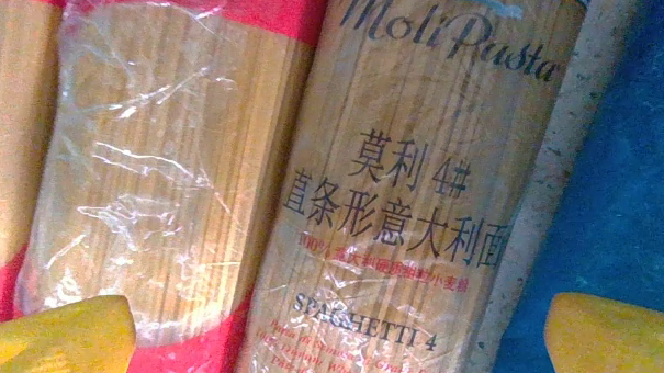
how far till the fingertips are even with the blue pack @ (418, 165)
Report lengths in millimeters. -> 42 mm
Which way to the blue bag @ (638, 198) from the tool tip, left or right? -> right
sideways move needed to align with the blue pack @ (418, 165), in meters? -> right: 0.023 m
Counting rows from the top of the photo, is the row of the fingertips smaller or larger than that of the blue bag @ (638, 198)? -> larger
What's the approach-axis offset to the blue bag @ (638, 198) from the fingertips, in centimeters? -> 3.3 cm
